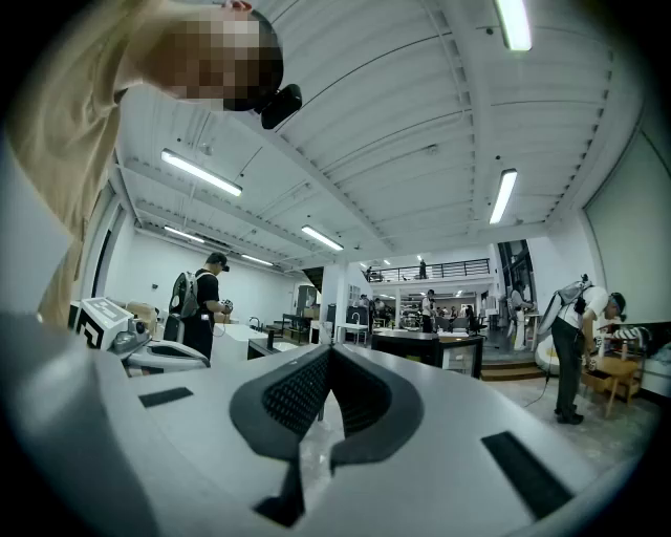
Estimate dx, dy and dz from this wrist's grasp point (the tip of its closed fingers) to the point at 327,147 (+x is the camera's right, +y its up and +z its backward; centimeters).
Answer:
(-9.7, 133.1, -141.8)

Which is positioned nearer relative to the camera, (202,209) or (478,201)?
(478,201)

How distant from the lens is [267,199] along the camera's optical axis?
97.18 inches

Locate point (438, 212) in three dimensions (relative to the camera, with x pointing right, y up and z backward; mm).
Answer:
(1753, 868, -2387)

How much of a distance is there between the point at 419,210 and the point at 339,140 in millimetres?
1755

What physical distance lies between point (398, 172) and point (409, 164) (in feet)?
0.580

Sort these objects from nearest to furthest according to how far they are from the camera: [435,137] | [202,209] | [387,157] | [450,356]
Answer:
[450,356] → [435,137] → [387,157] → [202,209]

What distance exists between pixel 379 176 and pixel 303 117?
1137 millimetres

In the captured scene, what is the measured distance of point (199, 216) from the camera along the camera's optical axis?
309.9 centimetres

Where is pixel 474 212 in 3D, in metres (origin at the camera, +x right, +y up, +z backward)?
(2.346, 0.860, -2.134)

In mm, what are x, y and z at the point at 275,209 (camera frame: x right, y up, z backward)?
(-1142, 989, -2733)

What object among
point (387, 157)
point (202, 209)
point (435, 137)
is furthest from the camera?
point (202, 209)

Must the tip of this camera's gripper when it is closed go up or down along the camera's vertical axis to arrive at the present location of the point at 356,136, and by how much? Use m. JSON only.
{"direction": "up", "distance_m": 1.346}

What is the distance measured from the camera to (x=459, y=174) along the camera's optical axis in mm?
1572

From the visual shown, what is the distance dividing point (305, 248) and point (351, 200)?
7.041 ft

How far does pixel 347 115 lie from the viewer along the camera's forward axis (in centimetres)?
115.7

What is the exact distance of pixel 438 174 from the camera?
1663mm

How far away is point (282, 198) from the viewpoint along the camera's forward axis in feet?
7.979

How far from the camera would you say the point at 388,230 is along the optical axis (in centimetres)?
318.0

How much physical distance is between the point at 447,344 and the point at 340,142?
1.949m

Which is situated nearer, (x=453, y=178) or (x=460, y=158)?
(x=460, y=158)

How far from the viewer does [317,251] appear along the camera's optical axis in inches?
173.79

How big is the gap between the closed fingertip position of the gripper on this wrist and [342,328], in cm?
433.7

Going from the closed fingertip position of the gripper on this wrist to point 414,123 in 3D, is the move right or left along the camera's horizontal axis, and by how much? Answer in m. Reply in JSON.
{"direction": "right", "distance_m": 0.746}

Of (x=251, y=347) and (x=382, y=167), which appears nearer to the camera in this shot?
(x=251, y=347)

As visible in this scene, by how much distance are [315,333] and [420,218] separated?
3.786m

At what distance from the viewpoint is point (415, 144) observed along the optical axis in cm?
134.1
